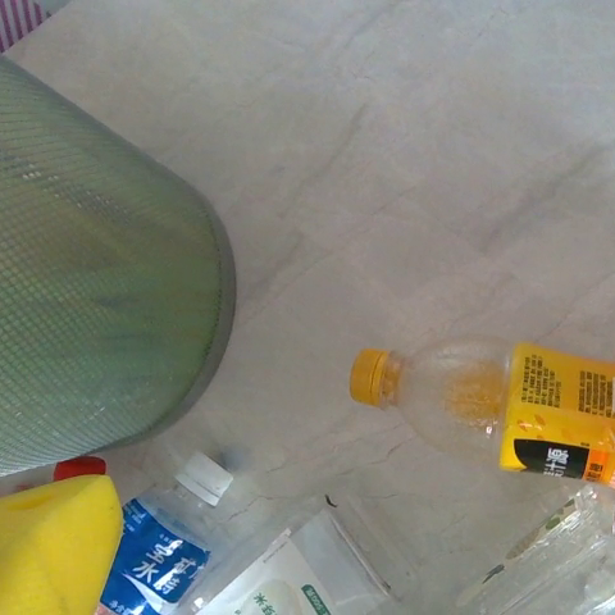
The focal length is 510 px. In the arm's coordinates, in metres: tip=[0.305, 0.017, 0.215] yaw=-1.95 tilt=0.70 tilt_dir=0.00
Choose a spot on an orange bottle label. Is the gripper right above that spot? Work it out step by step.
Orange bottle label: pixel (587, 419)
Where the gripper would land: (477, 431)
Gap right in the picture ≈ 0.052 m
Gap up in the picture ≈ 0.009 m
Picture right, in the arm's axes = (cos(yaw), sin(yaw)) = (cos(-1.95), sin(-1.95)) = (-0.370, -0.929)
Picture up, in the arm's axes = (-sin(yaw), cos(yaw)) = (0.929, -0.370)
Move = gap right × picture right + gap up × picture up = 0.052 × (-0.370, -0.929) + 0.009 × (0.929, -0.370) = (-0.011, -0.052) m
Target = tip + move = (0.305, 0.017) + (-0.011, -0.052) = (0.294, -0.035) m
Distance to move = √((-0.011)² + (-0.052)²) = 0.053 m
Lined up (within 0.02 m)? 0.053 ≥ 0.02, so no
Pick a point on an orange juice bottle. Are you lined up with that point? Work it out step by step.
Orange juice bottle: pixel (524, 406)
Where the gripper would land: (477, 431)
Gap right in the picture ≈ 0.027 m
Gap up in the picture ≈ 0.015 m
Picture right, in the arm's axes = (cos(yaw), sin(yaw)) = (cos(-1.95), sin(-1.95)) = (-0.370, -0.929)
Picture up, in the arm's axes = (-sin(yaw), cos(yaw)) = (0.929, -0.370)
Move = gap right × picture right + gap up × picture up = 0.027 × (-0.370, -0.929) + 0.015 × (0.929, -0.370) = (0.004, -0.031) m
Target = tip + move = (0.305, 0.017) + (0.004, -0.031) = (0.309, -0.014) m
Distance to move = √(0.004² + (-0.031)²) = 0.031 m
Lined up (within 0.02 m)? 0.031 ≥ 0.02, so no
